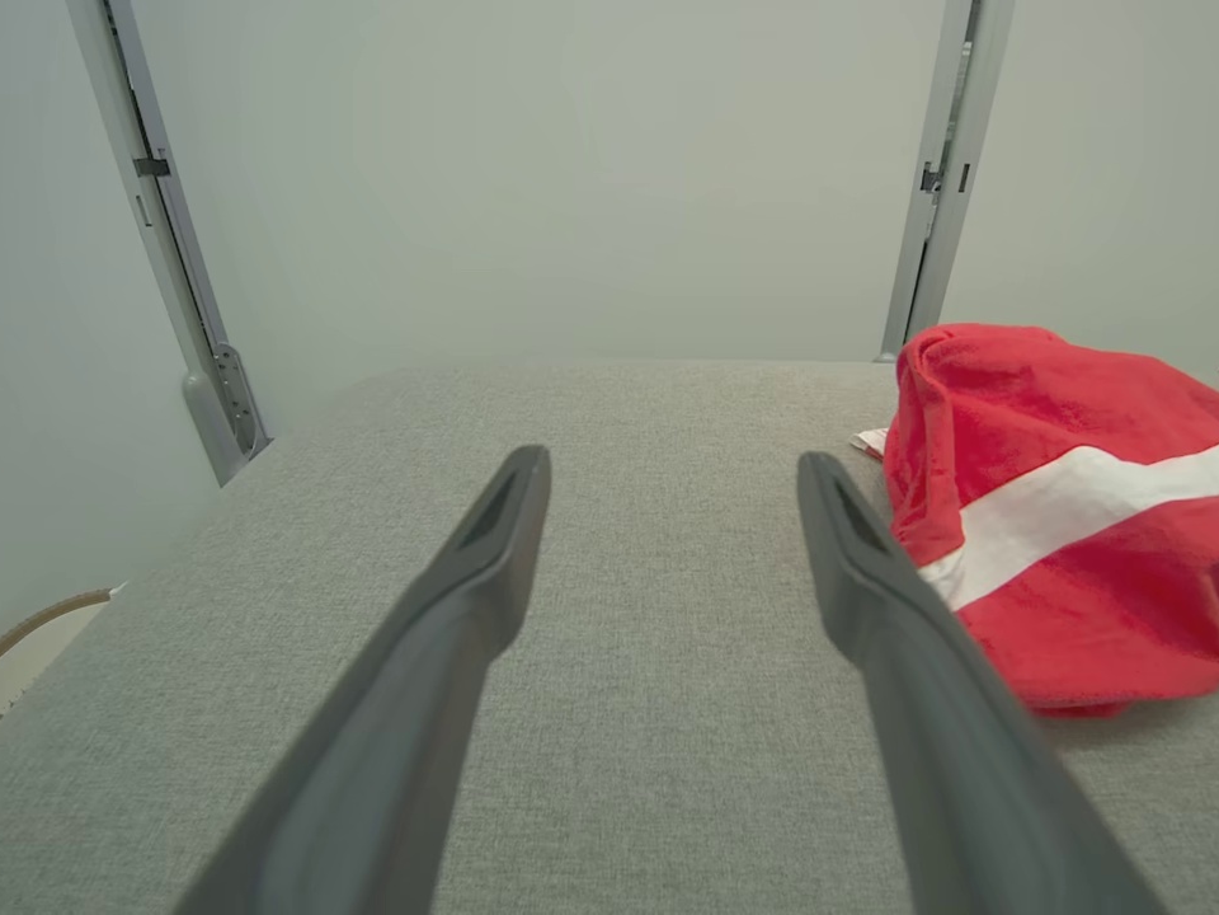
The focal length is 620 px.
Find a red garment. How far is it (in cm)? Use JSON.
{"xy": [1086, 510], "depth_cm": 24.4}
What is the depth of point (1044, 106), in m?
0.756
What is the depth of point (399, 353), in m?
0.918
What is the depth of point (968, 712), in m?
0.063
